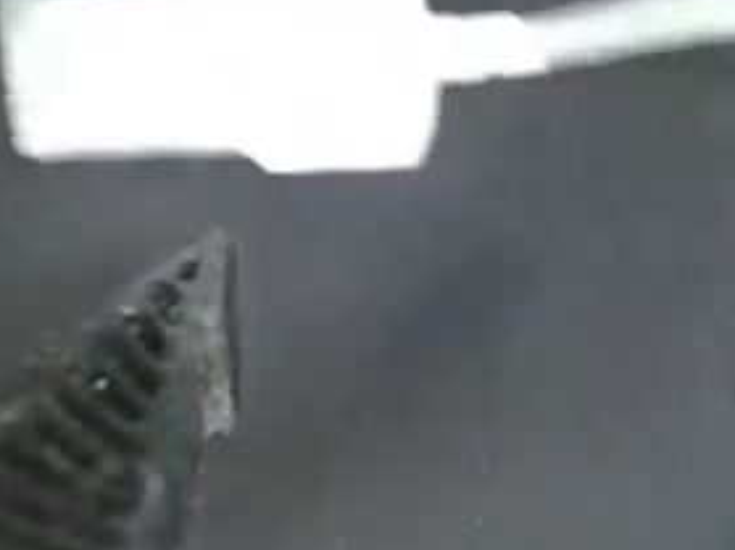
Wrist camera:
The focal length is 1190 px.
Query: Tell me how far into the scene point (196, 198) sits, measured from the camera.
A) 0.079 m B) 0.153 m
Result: B
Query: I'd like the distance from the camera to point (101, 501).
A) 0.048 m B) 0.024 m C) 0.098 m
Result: C
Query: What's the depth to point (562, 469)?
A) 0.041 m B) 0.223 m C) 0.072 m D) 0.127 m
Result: B
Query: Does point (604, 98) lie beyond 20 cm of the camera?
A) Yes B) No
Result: B
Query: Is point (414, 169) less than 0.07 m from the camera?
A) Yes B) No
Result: B
